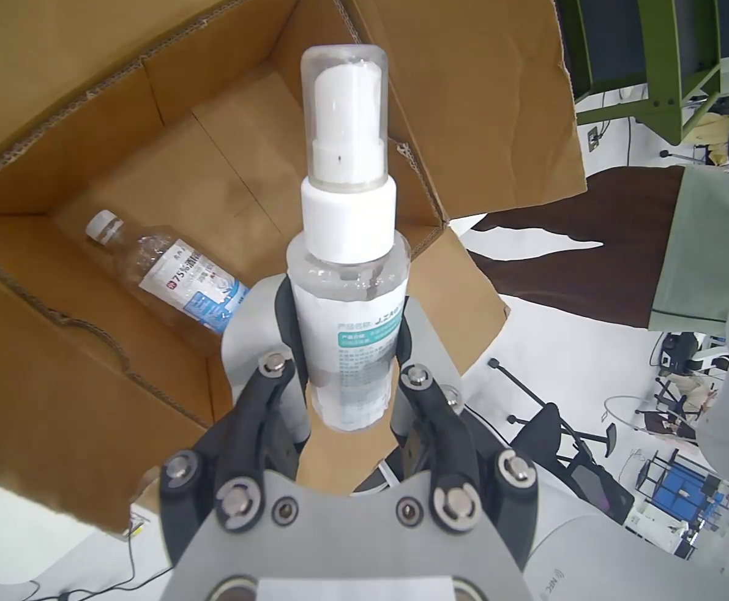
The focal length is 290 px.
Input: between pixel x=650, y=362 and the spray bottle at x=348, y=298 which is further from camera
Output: pixel x=650, y=362
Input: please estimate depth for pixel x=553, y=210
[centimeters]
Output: 86.1 cm
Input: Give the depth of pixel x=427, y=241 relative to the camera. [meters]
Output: 0.304 m
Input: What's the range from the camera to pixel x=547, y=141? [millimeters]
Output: 212 mm
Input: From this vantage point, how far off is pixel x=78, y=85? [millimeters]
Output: 143 mm
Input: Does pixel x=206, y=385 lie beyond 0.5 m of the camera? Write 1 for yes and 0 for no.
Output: 0
